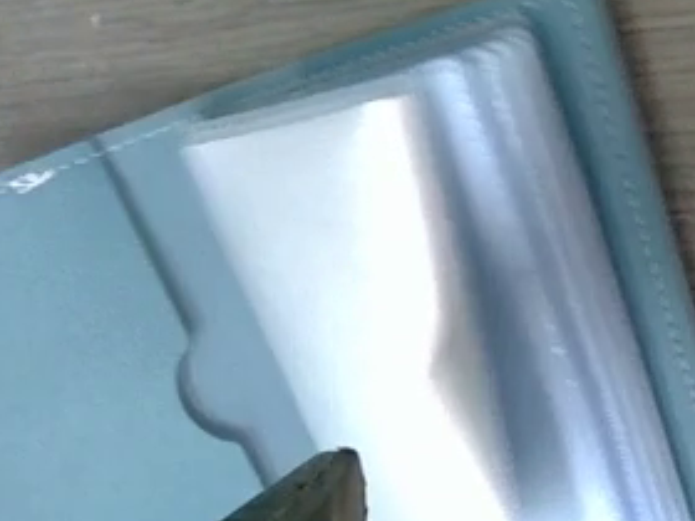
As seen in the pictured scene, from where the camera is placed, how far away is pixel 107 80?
0.226m

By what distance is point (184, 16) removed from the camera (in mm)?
210

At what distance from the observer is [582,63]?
16.8cm

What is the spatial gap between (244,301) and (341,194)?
0.048 m

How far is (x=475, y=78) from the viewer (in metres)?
0.163

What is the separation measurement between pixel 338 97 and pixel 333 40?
2.5cm

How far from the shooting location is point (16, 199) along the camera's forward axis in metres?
0.220

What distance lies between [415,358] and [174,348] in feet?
0.221

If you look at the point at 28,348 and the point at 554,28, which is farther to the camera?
the point at 28,348

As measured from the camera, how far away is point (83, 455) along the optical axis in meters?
0.224

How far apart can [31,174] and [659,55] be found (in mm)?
123

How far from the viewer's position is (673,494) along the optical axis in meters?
0.182

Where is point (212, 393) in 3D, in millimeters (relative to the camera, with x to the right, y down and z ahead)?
(-26, 27, 227)

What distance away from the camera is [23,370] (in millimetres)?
221

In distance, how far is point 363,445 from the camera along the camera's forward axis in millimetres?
191

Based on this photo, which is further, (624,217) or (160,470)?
(160,470)

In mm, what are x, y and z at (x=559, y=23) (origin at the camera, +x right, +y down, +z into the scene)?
(33, -37, 168)

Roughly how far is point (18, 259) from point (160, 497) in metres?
0.054

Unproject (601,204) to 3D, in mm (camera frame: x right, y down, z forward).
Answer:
(42, -9, 174)

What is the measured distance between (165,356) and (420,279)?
0.244 feet

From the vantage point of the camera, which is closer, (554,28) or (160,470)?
(554,28)
